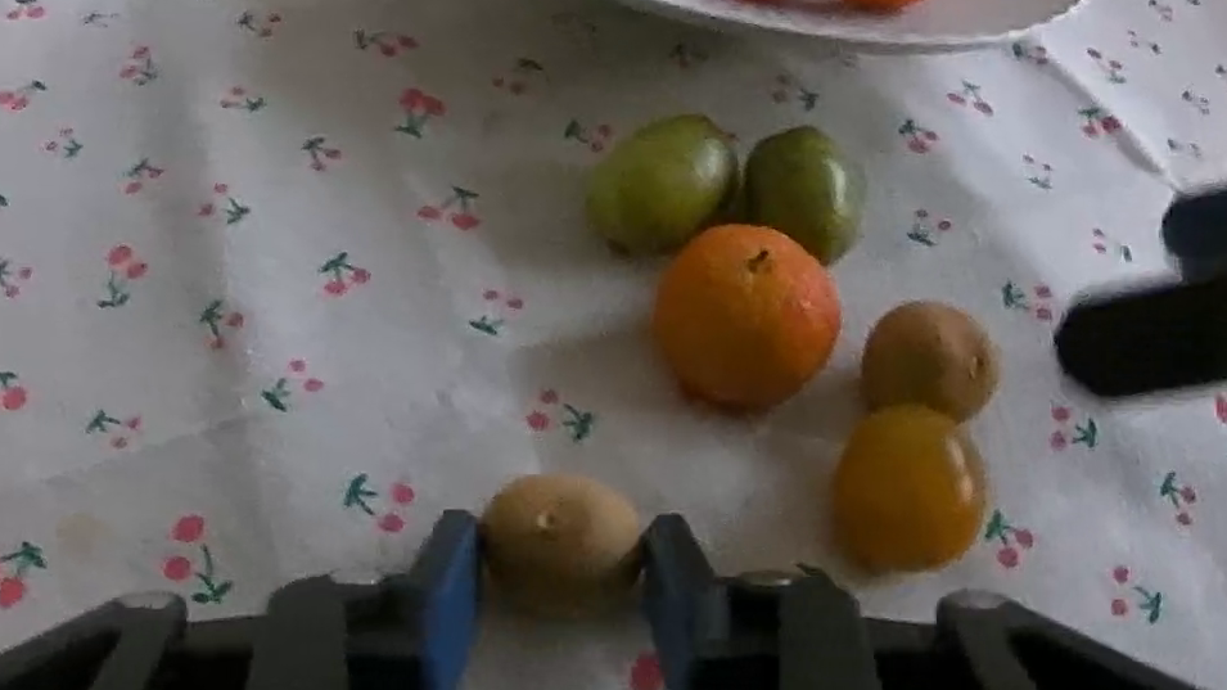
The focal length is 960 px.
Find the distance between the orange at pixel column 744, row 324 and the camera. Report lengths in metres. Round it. Close to 0.18 m.
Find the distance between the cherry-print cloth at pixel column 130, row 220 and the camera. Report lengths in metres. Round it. Close to 0.22 m.
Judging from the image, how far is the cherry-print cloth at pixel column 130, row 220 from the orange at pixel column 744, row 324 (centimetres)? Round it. About 15 cm.
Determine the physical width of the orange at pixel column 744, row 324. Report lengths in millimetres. I'd put it at 36 mm.
